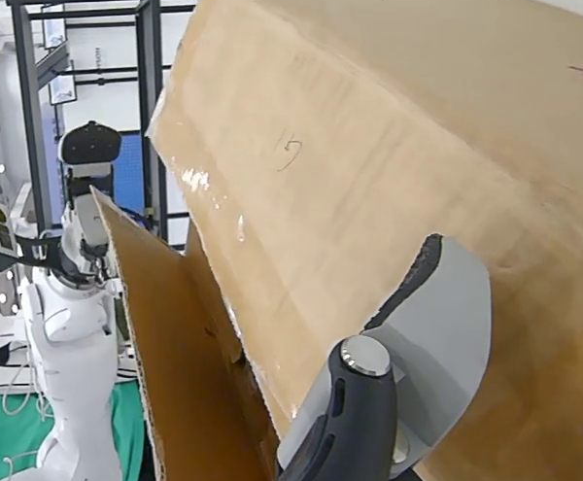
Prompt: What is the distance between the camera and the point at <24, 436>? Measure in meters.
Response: Looks like 0.760 meters.

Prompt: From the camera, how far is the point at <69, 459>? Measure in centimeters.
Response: Roughly 58.8 centimeters from the viewpoint.

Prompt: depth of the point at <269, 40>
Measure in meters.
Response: It's roughly 0.175 meters from the lens.

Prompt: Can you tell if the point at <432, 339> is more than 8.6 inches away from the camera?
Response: No.

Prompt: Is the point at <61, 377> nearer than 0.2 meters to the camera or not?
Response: No.

